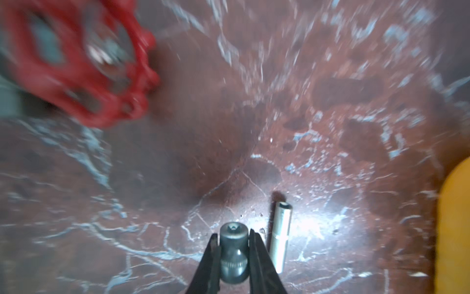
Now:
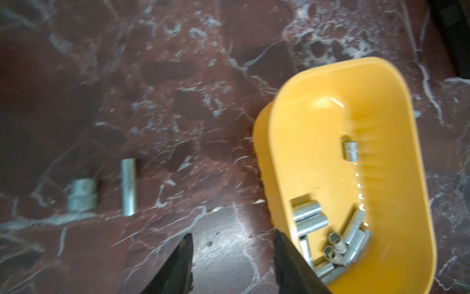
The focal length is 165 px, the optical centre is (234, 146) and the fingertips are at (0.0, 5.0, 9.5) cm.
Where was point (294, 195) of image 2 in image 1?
out of view
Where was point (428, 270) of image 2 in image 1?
out of view
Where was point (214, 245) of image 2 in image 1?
out of view
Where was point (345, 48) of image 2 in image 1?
out of view
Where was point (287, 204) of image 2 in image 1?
out of view
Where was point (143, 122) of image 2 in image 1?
[303, 158]
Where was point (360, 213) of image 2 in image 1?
out of view
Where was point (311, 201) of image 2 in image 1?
out of view
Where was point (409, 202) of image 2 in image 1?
out of view
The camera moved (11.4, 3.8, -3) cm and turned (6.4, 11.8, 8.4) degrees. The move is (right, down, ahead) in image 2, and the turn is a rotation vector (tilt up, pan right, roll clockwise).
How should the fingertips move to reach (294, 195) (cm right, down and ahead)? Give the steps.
In image 1: out of view, so can't triangulate
Estimated depth ~ 20.1 cm
Right of the camera ~ 7.2 cm
Down from the camera ~ 5.5 cm
From the fingertips = (right, down, depth) - fingertips = (7.2, 5.5, 20.1) - (0.0, 5.0, 9.5) = (7.2, 0.5, 10.6) cm
Between the fingers? no
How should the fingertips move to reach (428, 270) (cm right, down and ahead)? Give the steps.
In image 1: out of view, so can't triangulate
Estimated depth ~ 17.8 cm
Right of the camera ~ 21.0 cm
Down from the camera ~ 12.6 cm
From the fingertips = (right, down, depth) - fingertips = (21.0, 12.6, 17.8) - (0.0, 5.0, 9.5) = (21.0, 7.6, 8.3) cm
Between the fingers? no
